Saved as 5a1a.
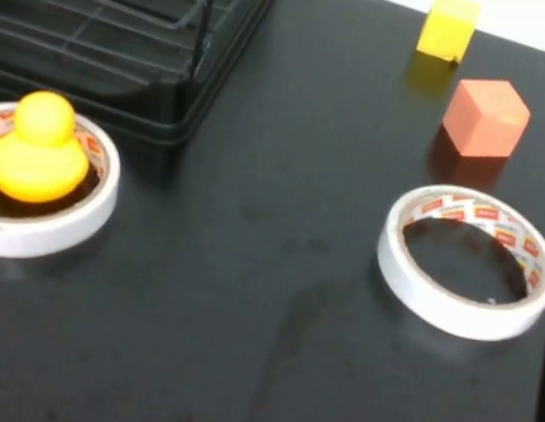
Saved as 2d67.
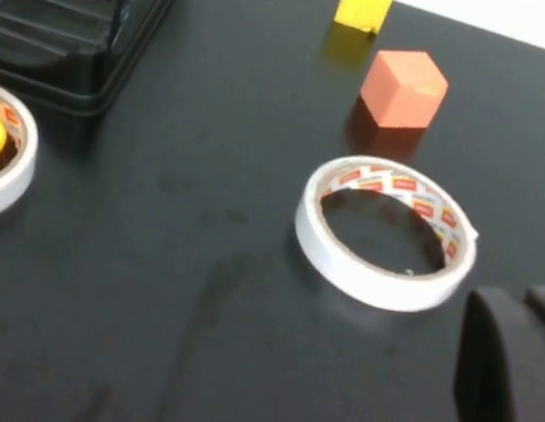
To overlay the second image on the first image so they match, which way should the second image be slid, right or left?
right
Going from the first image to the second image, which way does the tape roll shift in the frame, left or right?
left
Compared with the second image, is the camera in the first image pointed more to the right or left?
left
